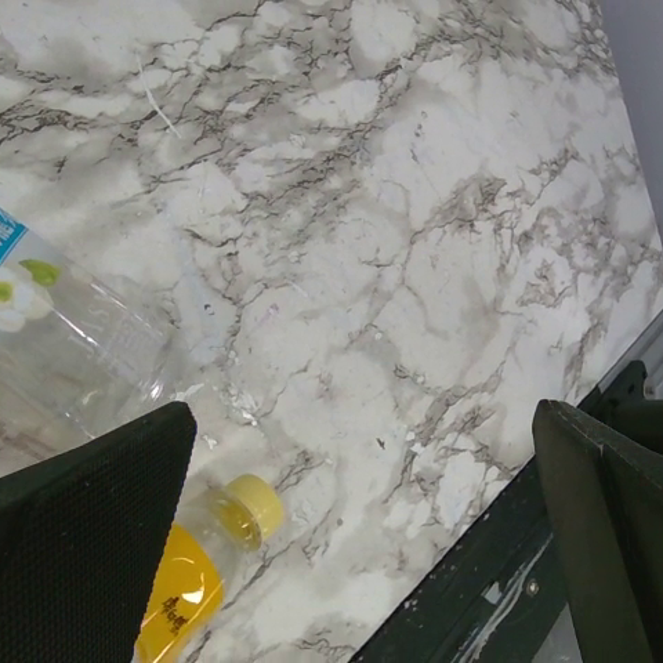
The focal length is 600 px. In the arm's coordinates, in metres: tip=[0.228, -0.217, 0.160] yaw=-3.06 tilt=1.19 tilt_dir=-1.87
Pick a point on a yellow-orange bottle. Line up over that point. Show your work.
Yellow-orange bottle: at (232, 518)
Going straight down, the gripper lands at: (126, 423)
Offset right in the image ≈ 0.037 m
Offset up in the image ≈ -0.040 m
Image right, in the arm's axes = (cos(yaw), sin(yaw)) = (cos(-3.06), sin(-3.06)) = (-0.997, -0.082)
Image up, in the arm's axes = (-sin(yaw), cos(yaw)) = (0.082, -0.997)
Move = offset right * image right + offset up * image up = 0.037 * (-0.997, -0.082) + (-0.040) * (0.082, -0.997) = (-0.040, 0.037) m
New position = tip + move = (0.228, -0.217) + (-0.040, 0.037) = (0.188, -0.180) m
Length of the move = sqrt((-0.040)^2 + 0.037^2) = 0.054 m
Lined up before moving (within 0.02 m)? 0.054 >= 0.02, so no
